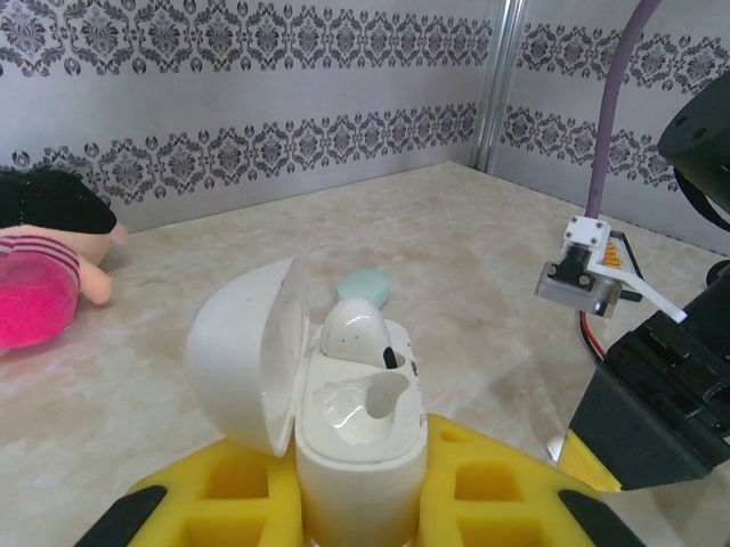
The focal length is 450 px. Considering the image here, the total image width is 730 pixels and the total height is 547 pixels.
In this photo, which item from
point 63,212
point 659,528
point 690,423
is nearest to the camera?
point 690,423

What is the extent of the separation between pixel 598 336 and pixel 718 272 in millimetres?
185

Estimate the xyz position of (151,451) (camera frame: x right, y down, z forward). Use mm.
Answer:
(-125, 106, 270)

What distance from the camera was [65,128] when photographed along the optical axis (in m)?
0.430

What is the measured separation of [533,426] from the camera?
0.307m

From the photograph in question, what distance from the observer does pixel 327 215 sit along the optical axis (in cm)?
59.0

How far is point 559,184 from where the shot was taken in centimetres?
79.2

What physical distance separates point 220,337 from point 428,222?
1.792 feet

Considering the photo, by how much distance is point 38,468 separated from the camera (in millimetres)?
255

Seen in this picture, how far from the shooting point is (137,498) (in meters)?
0.060

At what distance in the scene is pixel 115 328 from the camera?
0.366m

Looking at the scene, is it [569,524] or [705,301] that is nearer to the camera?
[569,524]

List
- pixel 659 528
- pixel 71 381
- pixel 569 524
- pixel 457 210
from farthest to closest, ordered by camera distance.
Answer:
1. pixel 457 210
2. pixel 71 381
3. pixel 659 528
4. pixel 569 524

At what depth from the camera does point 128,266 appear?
17.73 inches

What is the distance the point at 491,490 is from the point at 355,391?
2.7 centimetres

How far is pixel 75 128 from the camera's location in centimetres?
43.5

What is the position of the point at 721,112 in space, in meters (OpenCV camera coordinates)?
(0.156, -0.071, 0.190)

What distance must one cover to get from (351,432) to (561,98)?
825 mm

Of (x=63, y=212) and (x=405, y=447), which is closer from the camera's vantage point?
(x=405, y=447)

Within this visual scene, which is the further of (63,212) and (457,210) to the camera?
(457,210)

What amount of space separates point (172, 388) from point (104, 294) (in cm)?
12.3

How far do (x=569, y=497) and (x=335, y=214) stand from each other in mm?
550

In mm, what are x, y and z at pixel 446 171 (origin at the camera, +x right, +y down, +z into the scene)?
(157, -186, 789)
